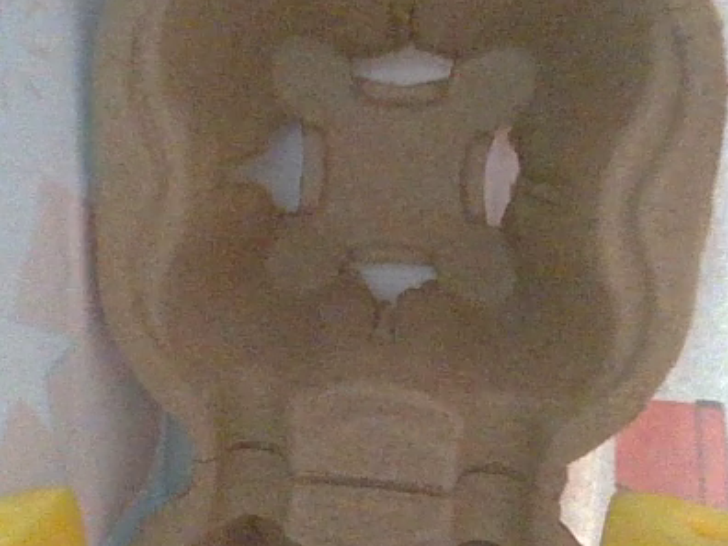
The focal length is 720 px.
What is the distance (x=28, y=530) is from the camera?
0.08 m

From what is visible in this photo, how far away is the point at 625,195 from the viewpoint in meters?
0.11

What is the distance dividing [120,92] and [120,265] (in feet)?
0.09

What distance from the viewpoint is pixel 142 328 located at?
119 mm

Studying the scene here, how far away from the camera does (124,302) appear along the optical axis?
11.9 centimetres

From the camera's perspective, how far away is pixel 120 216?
11.8 cm

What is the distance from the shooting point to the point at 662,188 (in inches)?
4.41

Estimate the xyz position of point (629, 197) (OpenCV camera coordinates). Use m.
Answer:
(0.041, -0.012, 0.113)

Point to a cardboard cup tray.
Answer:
(386,192)

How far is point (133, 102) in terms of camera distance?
115mm

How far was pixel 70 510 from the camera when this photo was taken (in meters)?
0.09

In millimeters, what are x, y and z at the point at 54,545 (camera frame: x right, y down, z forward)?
(-37, 33, 84)
